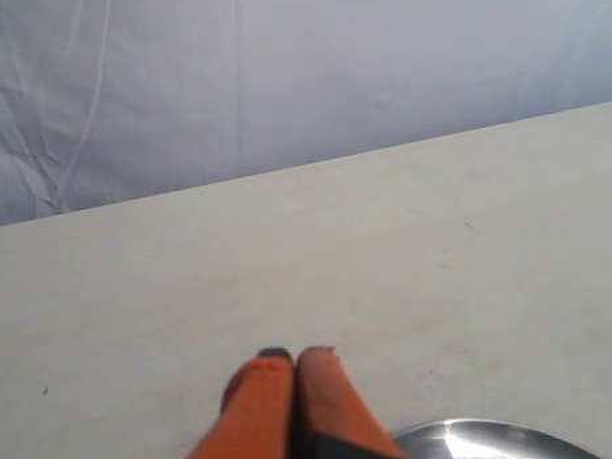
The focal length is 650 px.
What distance is pixel [320, 234] from the camera at? [centimetres] Answer in JSON. Answer: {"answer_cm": 70.5}
What distance is pixel [567, 363] from the camera at? [centimetres] Answer in JSON. Answer: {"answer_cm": 58.7}
What distance is pixel [263, 0] from the camera at? [centimetres] Answer in JSON. Answer: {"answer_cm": 78.3}
What distance is pixel [70, 414] from the camera at? [centimetres] Answer in JSON. Answer: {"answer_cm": 49.7}
What distance is pixel [314, 231] from the camera at? [centimetres] Answer in JSON. Answer: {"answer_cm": 70.9}
What distance is pixel [419, 138] from the camera at? [centimetres] Answer in JSON. Answer: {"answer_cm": 102.5}
Can you tell if pixel [331, 190] is more than 200 centimeters away from the camera? Answer in JSON. Answer: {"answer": false}
